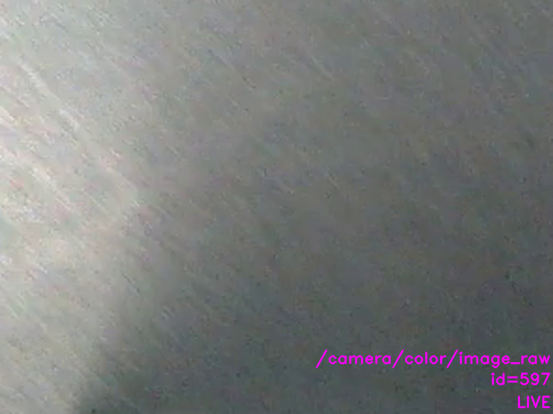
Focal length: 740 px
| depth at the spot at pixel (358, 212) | 8.8 cm |
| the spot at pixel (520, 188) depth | 8.5 cm |
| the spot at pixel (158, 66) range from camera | 8.6 cm |
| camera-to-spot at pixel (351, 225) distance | 8.9 cm |
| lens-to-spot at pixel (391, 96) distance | 8.4 cm |
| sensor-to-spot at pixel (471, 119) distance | 8.3 cm |
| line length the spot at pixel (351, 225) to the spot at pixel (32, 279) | 4.1 cm |
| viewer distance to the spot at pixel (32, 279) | 9.7 cm |
